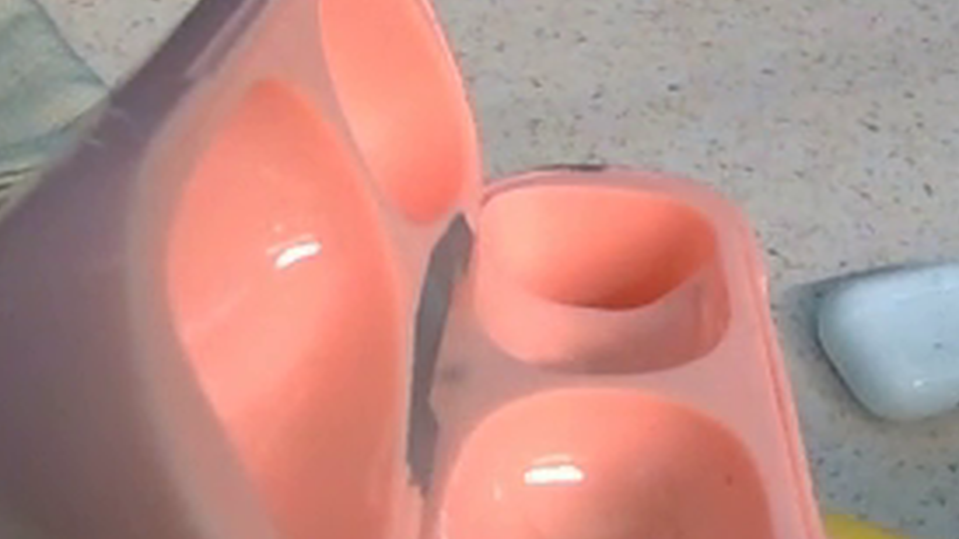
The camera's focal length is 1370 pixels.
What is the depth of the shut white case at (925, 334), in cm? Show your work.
Real span ≈ 4.1 cm
Edge pixels: (906, 271), (948, 409)
Span in the image = √((948 - 906)² + (409 - 271)²) = 144 px
Distance = focal length × real span / span in the image = 1370 × 4.1 / 144 = 39.0 cm
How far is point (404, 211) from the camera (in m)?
0.083
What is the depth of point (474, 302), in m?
0.083
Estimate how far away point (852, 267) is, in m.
0.426
